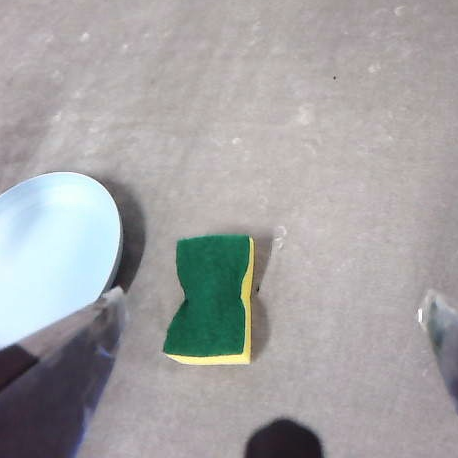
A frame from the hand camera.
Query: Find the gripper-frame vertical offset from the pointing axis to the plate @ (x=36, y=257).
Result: Go 133 mm down.
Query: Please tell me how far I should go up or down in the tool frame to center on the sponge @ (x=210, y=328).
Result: You'd move 134 mm down.
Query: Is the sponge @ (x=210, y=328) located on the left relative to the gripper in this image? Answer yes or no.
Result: Yes
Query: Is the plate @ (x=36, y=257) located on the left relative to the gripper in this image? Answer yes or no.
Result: Yes
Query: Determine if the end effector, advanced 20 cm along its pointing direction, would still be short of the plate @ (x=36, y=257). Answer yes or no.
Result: Yes
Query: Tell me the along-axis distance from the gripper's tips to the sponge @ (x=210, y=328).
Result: 177 mm in the pointing direction.
